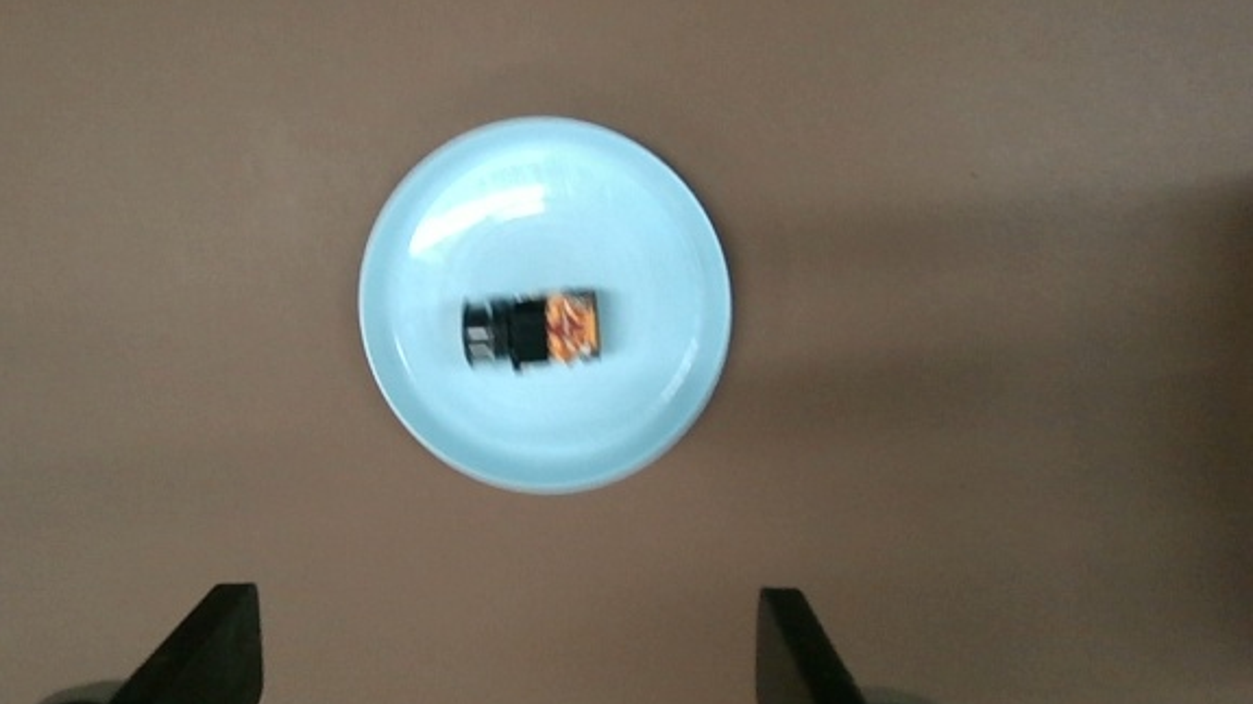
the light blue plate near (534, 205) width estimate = 18.6cm
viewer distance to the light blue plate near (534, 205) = 42.8cm
